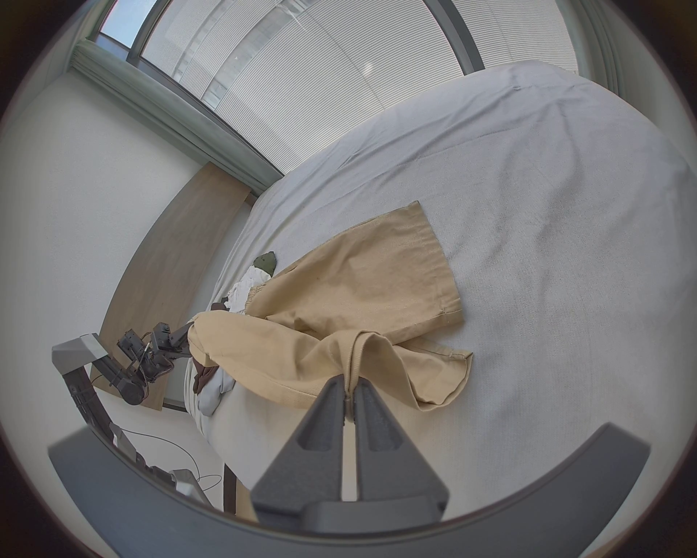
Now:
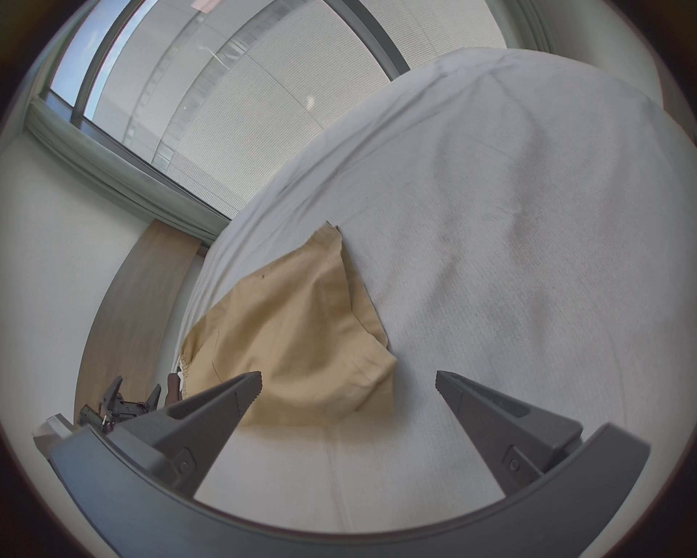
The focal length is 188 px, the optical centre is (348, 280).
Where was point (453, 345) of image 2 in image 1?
[495, 288]
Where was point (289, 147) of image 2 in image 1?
[354, 116]
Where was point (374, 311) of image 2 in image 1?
[447, 262]
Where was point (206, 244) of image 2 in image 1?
[255, 193]
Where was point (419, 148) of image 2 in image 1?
[490, 158]
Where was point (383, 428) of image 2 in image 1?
[445, 333]
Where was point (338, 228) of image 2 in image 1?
[418, 202]
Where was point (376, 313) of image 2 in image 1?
[448, 264]
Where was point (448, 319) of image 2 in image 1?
[493, 273]
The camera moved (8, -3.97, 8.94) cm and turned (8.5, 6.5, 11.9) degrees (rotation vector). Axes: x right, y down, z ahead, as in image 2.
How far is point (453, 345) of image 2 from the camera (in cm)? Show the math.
Match in image 1: (495, 288)
Lens distortion: too large to triangulate
Estimated depth ≈ 11.4 cm
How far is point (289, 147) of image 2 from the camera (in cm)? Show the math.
Match in image 1: (354, 116)
Lens distortion: too large to triangulate
Estimated depth ≈ 92.0 cm
